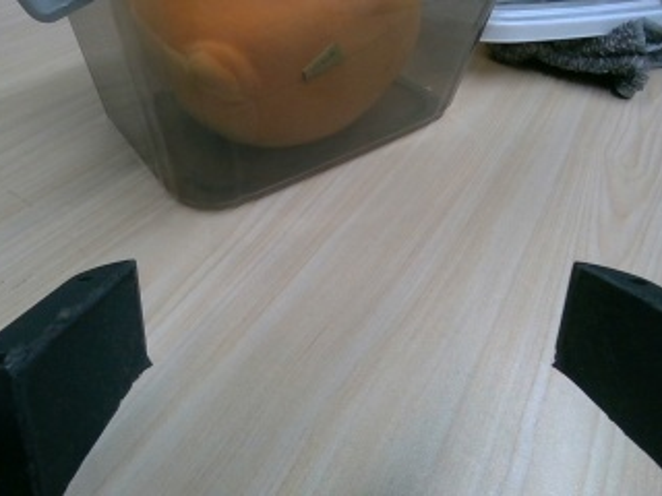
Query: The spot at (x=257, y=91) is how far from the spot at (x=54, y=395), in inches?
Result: Approx. 6.0 inches
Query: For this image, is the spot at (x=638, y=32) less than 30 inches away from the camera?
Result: Yes
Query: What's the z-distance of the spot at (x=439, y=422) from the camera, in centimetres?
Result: Approx. 16.4 centimetres
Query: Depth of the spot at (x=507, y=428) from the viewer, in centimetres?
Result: Approx. 16.5 centimetres
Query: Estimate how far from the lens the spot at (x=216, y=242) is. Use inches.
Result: Approx. 8.3 inches
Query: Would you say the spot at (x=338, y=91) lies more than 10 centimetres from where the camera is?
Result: Yes
